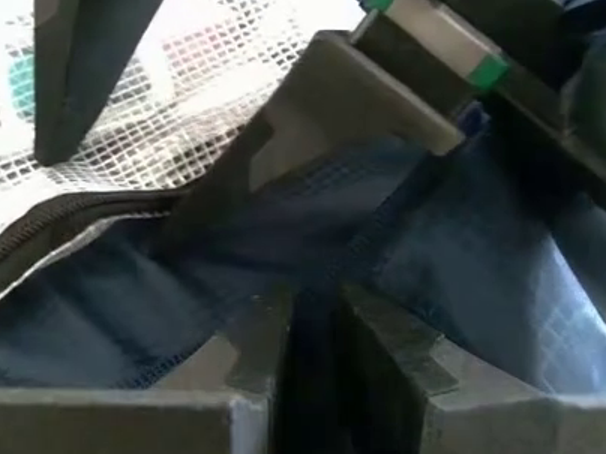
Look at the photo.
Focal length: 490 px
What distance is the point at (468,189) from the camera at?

119mm

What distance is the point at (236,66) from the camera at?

156mm

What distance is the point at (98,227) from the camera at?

130mm

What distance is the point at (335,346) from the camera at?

86mm

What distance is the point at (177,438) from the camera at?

34mm

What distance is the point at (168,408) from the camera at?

34mm

